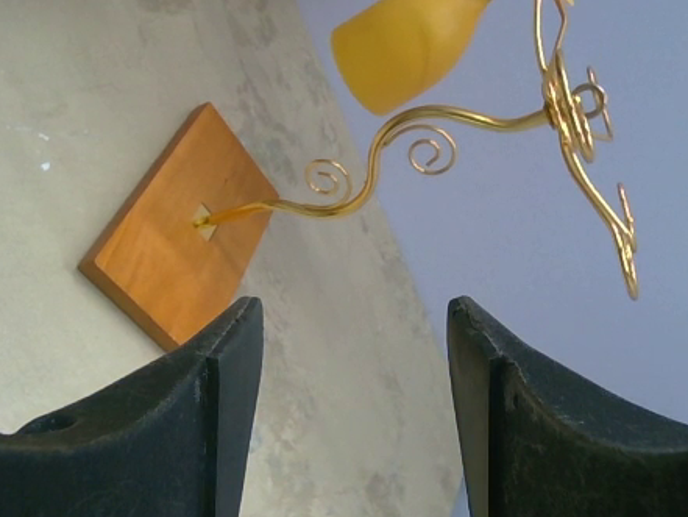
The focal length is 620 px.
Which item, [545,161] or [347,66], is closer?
[347,66]

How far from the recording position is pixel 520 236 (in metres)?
0.825

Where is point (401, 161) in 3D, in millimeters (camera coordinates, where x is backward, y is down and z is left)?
(-840, -133, -80)

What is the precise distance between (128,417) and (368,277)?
717 mm

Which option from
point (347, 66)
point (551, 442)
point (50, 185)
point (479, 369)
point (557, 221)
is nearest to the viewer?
point (551, 442)

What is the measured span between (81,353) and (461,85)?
556 mm

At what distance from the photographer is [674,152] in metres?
0.707

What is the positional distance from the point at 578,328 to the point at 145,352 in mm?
615

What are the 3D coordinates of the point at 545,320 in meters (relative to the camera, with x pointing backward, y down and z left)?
(-0.866, 0.088, -0.286)

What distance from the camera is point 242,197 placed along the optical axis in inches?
22.58

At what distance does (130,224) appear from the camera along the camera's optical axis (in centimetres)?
45.4

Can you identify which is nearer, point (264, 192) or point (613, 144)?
point (264, 192)

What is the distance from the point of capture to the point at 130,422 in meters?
0.077

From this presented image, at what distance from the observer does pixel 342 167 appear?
2.603ft

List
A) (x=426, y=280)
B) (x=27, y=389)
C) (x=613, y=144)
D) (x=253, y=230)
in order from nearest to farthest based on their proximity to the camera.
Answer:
1. (x=27, y=389)
2. (x=253, y=230)
3. (x=613, y=144)
4. (x=426, y=280)

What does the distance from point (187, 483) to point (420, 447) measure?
30.11 inches

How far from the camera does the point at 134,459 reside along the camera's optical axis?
6.9 cm

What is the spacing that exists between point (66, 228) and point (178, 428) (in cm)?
38.9

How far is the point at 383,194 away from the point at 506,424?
2.583 ft

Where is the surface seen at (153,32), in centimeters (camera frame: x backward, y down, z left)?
(-54.8, -20.4, 17.1)

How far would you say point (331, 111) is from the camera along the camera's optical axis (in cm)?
80.7

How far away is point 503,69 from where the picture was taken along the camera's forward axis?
2.438 feet

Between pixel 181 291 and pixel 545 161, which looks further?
pixel 545 161
